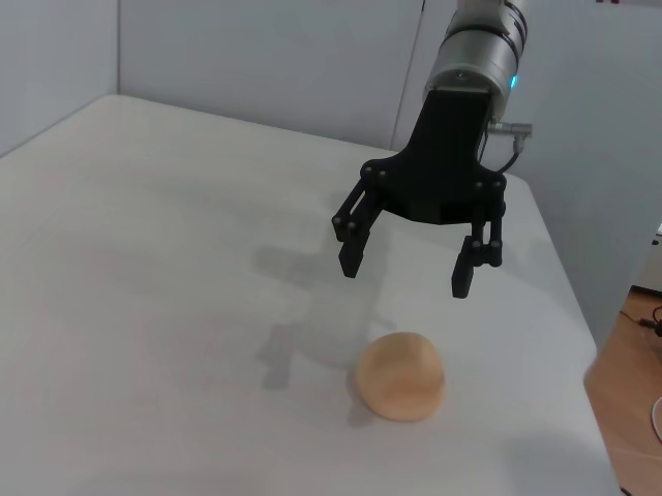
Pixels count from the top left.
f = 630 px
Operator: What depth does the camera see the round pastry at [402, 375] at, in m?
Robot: 0.433 m.
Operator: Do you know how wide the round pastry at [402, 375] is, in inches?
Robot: 2.5 in.
